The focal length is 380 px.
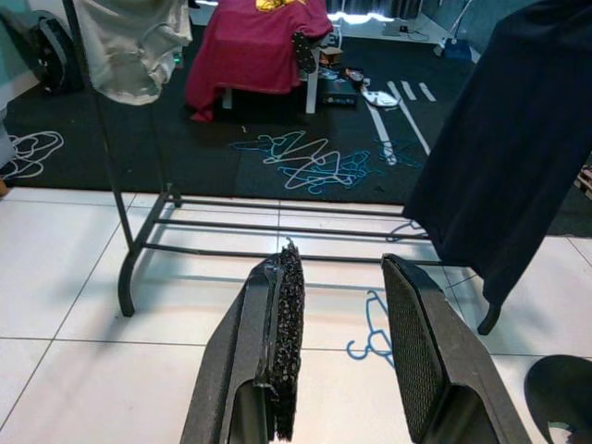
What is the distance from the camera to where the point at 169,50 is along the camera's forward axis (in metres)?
0.672

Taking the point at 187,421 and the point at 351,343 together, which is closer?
the point at 187,421

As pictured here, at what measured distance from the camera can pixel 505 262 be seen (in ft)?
2.654

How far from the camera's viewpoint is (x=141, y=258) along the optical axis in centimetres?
110.5

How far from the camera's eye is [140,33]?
63.1cm

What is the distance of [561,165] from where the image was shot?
669 mm

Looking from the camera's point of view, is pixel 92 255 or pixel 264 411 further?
pixel 92 255

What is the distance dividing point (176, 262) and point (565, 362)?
3.421 feet

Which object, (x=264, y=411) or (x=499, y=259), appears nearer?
(x=264, y=411)

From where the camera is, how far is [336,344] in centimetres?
92.5

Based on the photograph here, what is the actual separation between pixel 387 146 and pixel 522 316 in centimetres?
93.7

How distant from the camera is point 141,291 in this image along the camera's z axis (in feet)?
3.306

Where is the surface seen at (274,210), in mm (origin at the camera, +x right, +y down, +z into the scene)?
(-78, -31, 1329)

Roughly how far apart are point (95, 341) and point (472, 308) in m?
0.968

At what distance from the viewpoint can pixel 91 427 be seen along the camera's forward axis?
0.752m

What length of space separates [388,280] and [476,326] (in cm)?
103.1

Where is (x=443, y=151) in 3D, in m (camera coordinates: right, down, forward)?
(0.341, -0.158, 0.878)

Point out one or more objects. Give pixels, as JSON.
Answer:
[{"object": "hanger", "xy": [375, 329]}]
